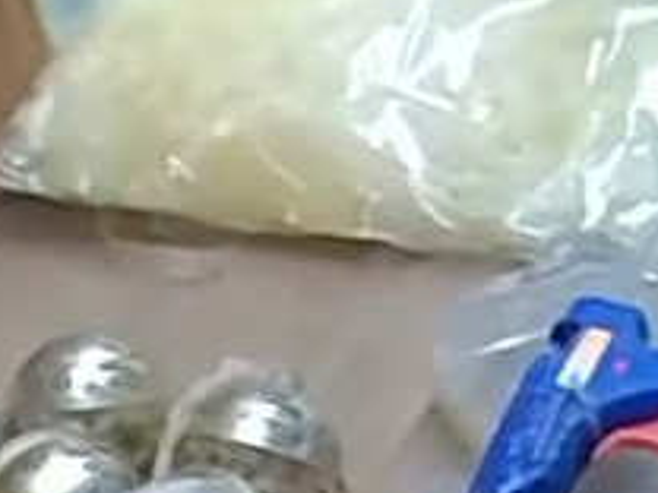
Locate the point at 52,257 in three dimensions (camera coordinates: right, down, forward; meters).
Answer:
(-0.114, 0.005, 0.794)

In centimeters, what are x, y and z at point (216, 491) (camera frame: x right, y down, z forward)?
(-3.6, 7.9, 61.4)

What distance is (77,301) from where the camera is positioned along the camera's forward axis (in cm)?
78.1

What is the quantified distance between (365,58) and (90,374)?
0.632 ft

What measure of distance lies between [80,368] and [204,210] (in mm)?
135

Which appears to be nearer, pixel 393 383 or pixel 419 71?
pixel 393 383

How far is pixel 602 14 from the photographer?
83.0cm

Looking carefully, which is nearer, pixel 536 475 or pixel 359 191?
pixel 536 475

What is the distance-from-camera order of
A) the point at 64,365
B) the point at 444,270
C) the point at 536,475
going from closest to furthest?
the point at 536,475
the point at 64,365
the point at 444,270

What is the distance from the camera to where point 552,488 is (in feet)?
1.909

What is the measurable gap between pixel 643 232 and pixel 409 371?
0.366 ft

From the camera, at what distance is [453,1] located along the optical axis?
82.5cm

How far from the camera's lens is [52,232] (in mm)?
799

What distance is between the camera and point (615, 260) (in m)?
0.718

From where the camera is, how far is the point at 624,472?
1.983 feet

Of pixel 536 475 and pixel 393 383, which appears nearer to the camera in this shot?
pixel 536 475

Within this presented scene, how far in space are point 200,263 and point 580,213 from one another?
15.6 cm

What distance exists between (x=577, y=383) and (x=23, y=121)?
0.306 metres

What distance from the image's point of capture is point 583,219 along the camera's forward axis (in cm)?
76.1

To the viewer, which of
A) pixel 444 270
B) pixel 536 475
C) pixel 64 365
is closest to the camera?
pixel 536 475

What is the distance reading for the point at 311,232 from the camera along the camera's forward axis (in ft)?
2.561

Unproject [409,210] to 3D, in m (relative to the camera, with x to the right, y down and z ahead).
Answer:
(0.032, -0.015, 0.761)

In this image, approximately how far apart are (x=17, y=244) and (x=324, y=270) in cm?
13.0
